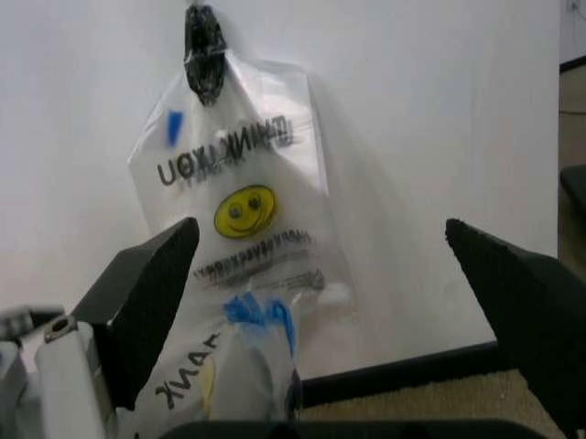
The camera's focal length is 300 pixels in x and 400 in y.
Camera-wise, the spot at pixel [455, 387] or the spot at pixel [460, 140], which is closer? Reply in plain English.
Between the spot at pixel [455, 387] and the spot at pixel [460, 140], the lens is nearest to the spot at pixel [460, 140].

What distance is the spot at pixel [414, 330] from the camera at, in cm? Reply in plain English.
The z-distance from the camera to the spot at pixel [414, 330] is 56.5 centimeters.

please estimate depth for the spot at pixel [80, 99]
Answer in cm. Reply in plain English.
The estimated depth of the spot at pixel [80, 99] from the camera is 52.8 centimeters.

